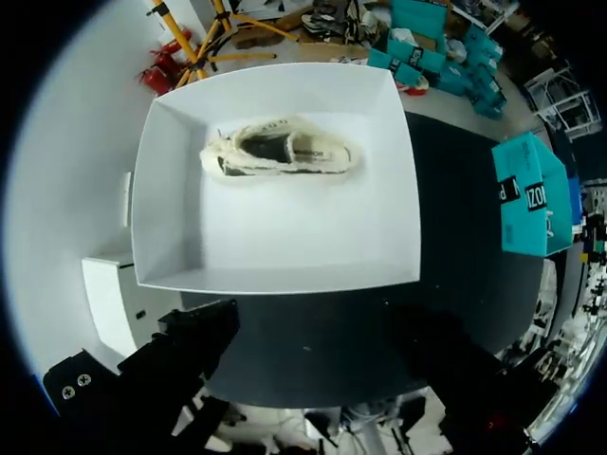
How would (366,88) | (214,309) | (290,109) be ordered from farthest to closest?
(290,109) → (366,88) → (214,309)

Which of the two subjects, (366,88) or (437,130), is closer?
(366,88)

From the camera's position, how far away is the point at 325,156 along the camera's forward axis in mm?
317

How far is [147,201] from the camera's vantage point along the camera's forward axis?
8.89 inches

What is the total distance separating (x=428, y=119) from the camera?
1.122 feet

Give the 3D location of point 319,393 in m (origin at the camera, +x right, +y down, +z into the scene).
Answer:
(0.022, 0.366, 0.348)

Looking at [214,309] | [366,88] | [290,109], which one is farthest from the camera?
[290,109]

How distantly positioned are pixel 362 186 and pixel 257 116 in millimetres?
241

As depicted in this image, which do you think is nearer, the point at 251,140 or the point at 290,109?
the point at 251,140

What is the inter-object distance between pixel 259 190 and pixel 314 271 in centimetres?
16.8

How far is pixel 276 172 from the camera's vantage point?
0.29 meters

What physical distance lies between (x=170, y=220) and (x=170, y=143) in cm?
13.6

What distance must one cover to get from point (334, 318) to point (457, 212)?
13.34 inches

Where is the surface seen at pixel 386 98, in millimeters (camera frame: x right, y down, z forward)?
(119, -208, 241)

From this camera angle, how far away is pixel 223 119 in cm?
31.8

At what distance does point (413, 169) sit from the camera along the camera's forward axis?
20.8 cm

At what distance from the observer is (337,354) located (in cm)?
34.6

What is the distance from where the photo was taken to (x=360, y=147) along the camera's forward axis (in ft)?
1.11

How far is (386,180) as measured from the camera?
11.62 inches

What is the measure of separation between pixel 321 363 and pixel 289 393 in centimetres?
12.4

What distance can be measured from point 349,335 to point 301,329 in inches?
3.70

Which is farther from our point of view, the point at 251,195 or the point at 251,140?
the point at 251,195

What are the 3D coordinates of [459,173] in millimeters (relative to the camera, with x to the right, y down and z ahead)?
(337, -133, 343)
